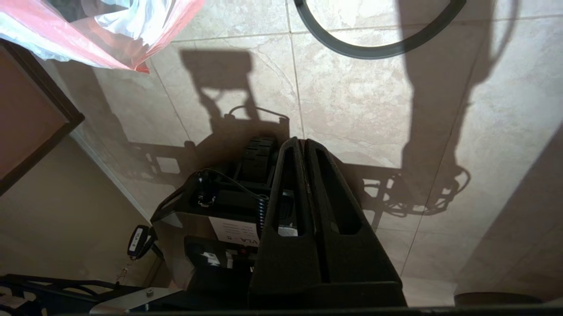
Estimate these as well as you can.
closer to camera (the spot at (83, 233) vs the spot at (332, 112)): spot at (332, 112)
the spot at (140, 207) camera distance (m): 1.056
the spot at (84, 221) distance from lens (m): 0.866
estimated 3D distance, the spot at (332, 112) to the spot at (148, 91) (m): 0.426
